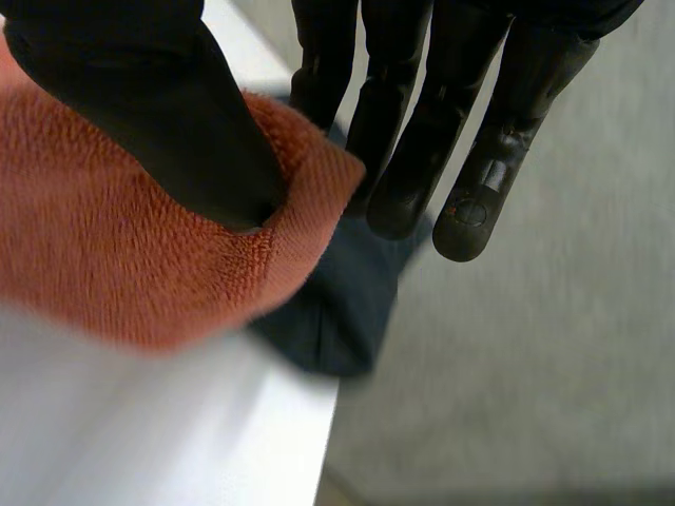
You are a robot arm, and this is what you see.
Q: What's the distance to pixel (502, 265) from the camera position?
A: 0.740 m
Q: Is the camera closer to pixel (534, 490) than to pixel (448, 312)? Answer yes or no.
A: no
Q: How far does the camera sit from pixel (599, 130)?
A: 0.598 m
